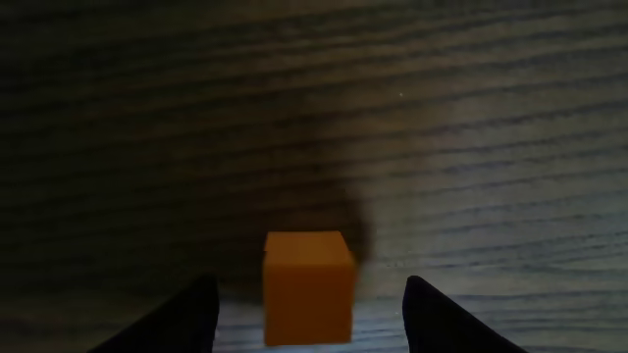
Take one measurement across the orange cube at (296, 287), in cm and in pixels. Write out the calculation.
Actual span ≈ 2.6 cm
Edge pixels: (263, 288), (354, 287)
Apparent span = √((354 − 263)² + (288 − 287)²) = 91 px
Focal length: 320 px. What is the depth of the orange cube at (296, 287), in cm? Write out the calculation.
Distance = focal length × actual span / apparent span = 320 × 2.6 / 91 = 9.1 cm
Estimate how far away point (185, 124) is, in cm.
10.4
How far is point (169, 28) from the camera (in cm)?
9.8
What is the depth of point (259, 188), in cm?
10.9
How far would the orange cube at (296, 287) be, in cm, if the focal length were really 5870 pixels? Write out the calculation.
Distance = focal length × actual span / apparent span = 5870 × 2.6 / 91 = 167.7 cm
